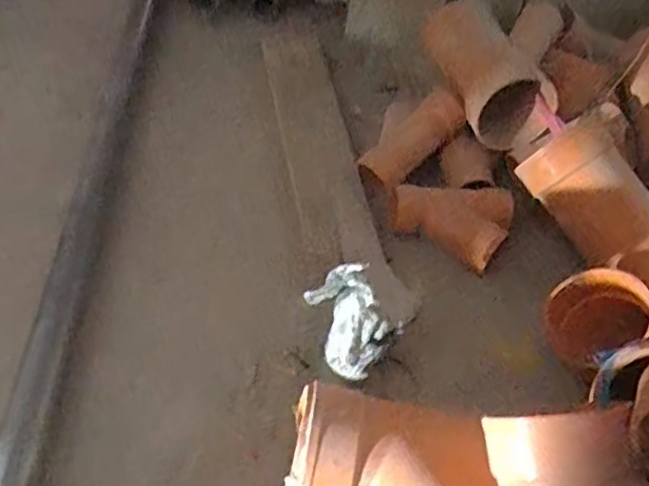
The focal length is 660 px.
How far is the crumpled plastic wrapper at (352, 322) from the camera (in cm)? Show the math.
Edge pixels: (328, 273), (379, 361)
Real size ~ 10.4 cm
Size in the image = sqrt((379 - 328)**2 + (361 - 273)**2) = 102 px
Distance = focal length * real size / size in the image = 660 * 10.4 / 102 = 67.3 cm
